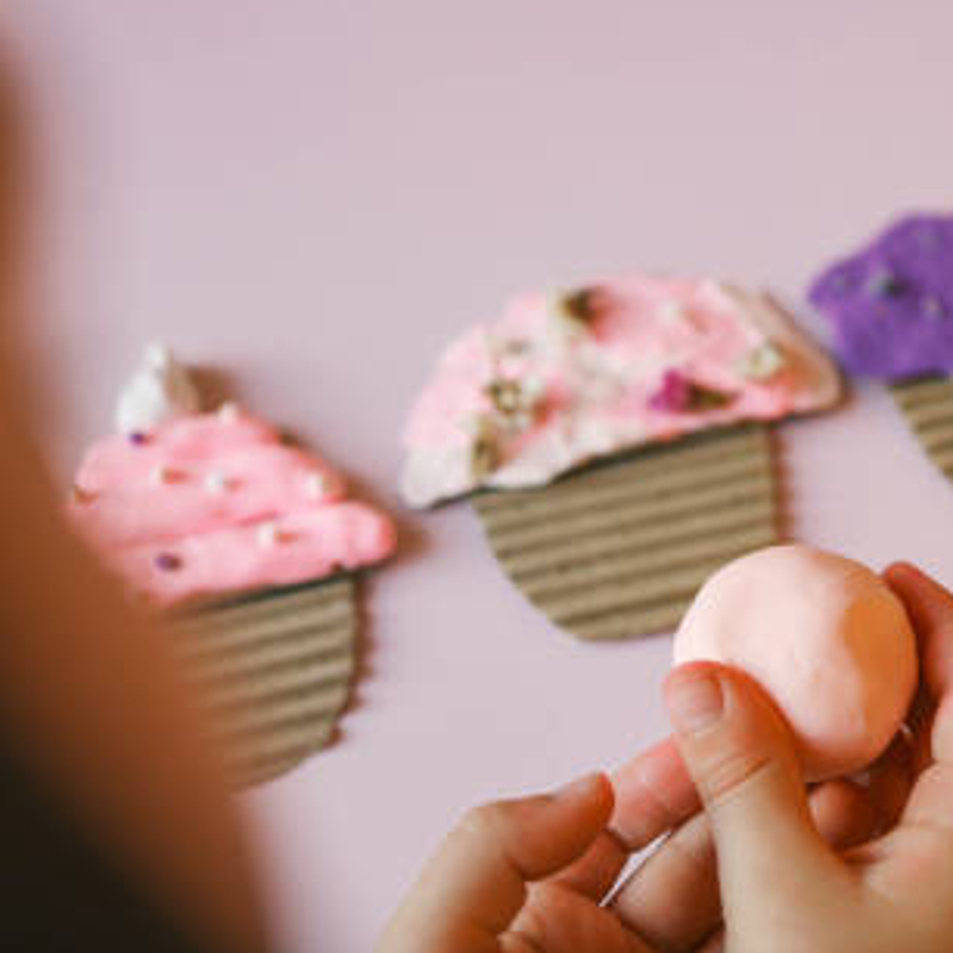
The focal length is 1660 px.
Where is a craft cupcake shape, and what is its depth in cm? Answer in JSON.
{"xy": [616, 442], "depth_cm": 31.1}
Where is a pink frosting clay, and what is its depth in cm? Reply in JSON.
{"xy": [603, 380], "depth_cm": 31.9}
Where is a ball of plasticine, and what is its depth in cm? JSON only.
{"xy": [811, 650], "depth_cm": 23.7}
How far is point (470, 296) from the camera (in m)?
0.337
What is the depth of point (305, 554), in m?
0.300
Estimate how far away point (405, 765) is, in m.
0.284
